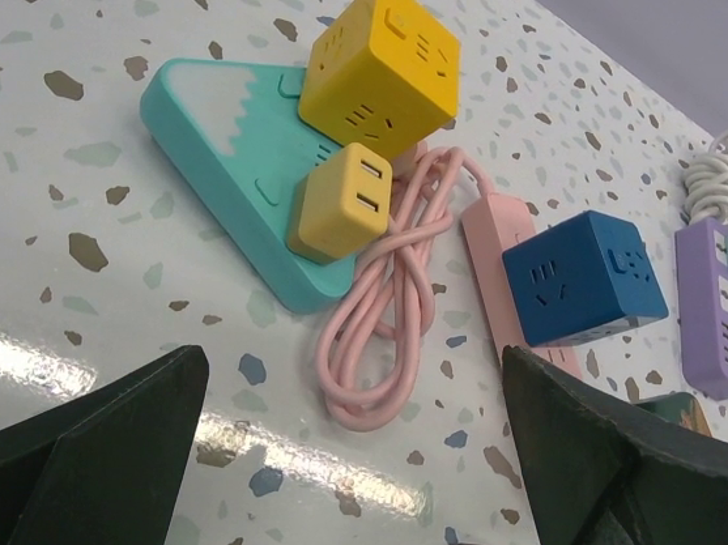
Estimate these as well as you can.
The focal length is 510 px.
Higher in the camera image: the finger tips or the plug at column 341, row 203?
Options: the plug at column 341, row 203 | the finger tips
the plug at column 341, row 203

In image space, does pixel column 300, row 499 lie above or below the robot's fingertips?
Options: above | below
below

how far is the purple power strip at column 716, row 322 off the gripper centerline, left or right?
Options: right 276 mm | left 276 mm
right 276 mm

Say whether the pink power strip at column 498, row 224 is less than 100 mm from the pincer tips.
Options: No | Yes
No

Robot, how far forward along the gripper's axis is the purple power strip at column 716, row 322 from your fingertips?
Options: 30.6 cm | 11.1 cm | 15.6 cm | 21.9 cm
15.6 cm

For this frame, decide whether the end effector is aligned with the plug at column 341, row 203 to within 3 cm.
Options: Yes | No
Yes

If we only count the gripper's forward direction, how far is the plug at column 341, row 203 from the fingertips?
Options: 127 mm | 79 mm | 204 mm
79 mm

